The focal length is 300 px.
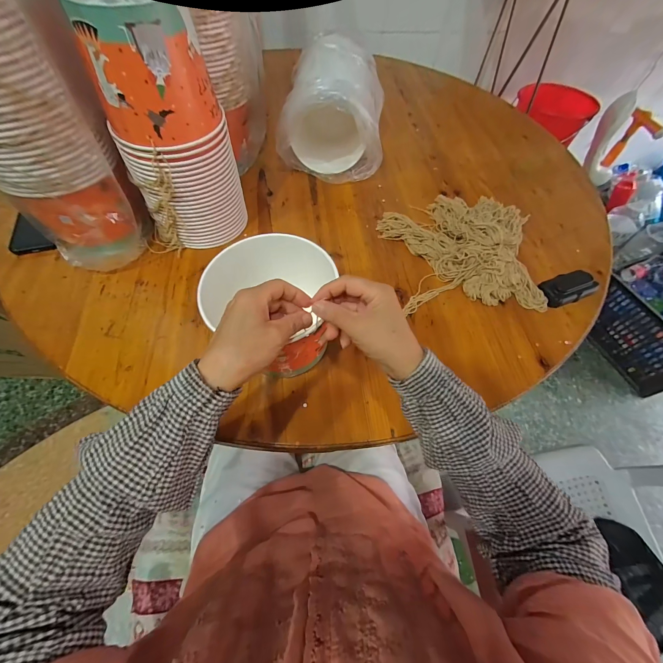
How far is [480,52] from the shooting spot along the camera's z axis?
1217 millimetres

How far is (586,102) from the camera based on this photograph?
1.158m

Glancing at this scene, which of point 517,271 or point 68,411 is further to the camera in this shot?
point 68,411

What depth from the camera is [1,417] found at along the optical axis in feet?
3.594

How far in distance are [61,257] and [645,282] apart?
1.937 metres

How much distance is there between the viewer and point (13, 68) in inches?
12.62

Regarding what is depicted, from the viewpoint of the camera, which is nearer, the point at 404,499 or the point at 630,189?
the point at 404,499

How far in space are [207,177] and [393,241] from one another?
34.8cm

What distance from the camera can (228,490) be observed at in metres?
0.537

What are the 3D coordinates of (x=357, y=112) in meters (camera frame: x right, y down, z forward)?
(0.049, -0.406, 0.560)

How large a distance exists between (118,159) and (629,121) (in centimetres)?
161.7

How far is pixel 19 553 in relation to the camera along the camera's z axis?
207 millimetres

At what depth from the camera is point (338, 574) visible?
0.342 m

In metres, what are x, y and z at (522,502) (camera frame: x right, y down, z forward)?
(0.179, 0.160, 0.281)

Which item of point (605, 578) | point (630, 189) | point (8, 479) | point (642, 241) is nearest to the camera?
point (605, 578)

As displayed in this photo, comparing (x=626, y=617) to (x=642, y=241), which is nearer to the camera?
(x=626, y=617)

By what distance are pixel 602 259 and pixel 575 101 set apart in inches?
39.66

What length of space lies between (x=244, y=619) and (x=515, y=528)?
0.263 meters

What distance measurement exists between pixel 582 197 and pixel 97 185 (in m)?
0.968

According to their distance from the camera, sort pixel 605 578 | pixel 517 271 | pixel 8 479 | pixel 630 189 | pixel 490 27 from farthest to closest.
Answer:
1. pixel 630 189
2. pixel 490 27
3. pixel 8 479
4. pixel 517 271
5. pixel 605 578

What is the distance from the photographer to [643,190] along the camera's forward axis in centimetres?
156.9

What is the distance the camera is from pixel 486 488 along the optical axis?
0.957ft

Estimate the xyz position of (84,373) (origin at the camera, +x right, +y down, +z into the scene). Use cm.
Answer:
(-34.9, 5.9, 42.7)
